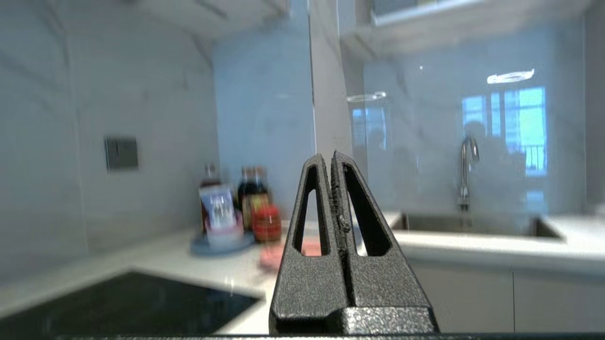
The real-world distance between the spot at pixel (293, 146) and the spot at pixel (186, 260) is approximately 18.9 inches.
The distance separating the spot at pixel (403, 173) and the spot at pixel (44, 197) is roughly 54.3 inches.
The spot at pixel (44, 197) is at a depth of 26.5 inches.
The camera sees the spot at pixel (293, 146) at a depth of 40.8 inches.
